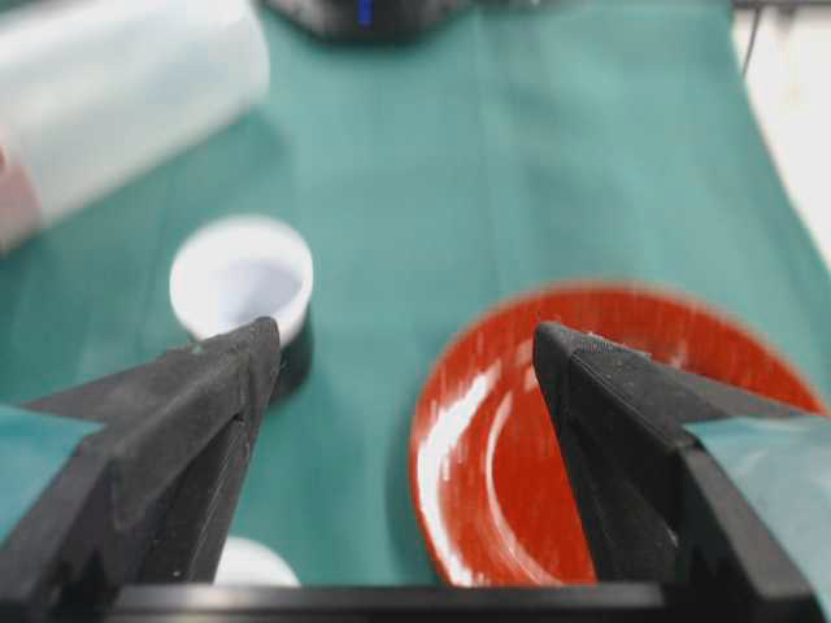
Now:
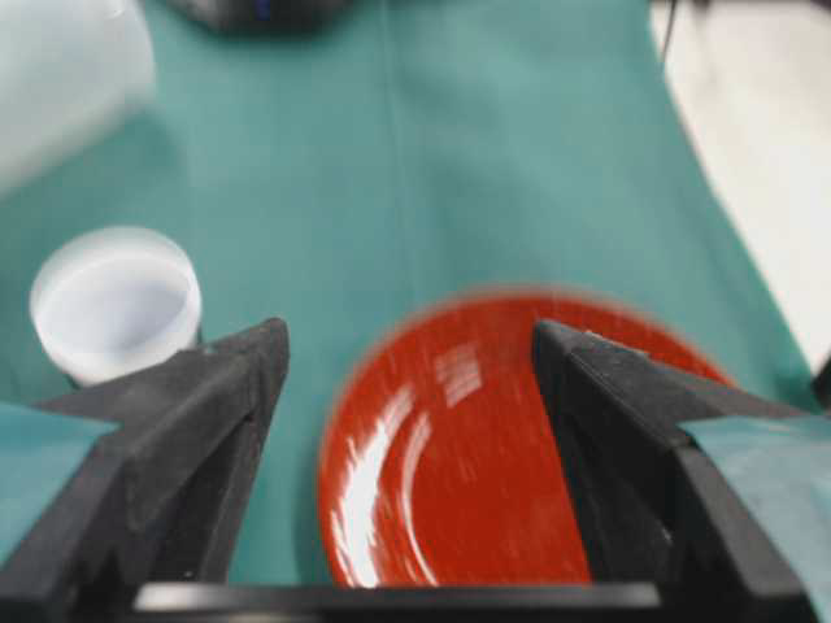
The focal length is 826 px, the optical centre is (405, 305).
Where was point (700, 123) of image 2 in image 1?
[782, 134]
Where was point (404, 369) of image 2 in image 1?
[490, 350]
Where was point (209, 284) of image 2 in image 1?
[315, 269]
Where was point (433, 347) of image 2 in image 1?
[517, 332]
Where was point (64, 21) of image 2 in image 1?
[195, 28]
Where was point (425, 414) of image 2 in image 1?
[508, 393]
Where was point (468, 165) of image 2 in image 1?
[555, 167]
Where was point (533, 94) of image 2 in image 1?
[619, 102]
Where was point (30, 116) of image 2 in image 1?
[161, 112]
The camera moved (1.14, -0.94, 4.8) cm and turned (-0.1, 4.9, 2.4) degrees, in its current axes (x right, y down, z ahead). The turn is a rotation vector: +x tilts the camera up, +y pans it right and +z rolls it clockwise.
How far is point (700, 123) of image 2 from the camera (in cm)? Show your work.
Same point in image 1: (782, 134)
Lens distortion: small
With the camera's turn undone = (782, 134) rotated by (0.1, -4.9, -2.4) degrees = (693, 125)
Parallax in x = 693 - 700 = -7 px, too small to triangulate
Estimated depth: about 68.0 cm
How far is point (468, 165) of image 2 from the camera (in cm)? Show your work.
Same point in image 1: (555, 167)
Lens distortion: small
With the camera's turn undone = (555, 167) rotated by (0.1, -4.9, -2.4) degrees = (477, 162)
Parallax in x = 477 - 468 = 9 px, too small to triangulate
Estimated depth: about 60.9 cm
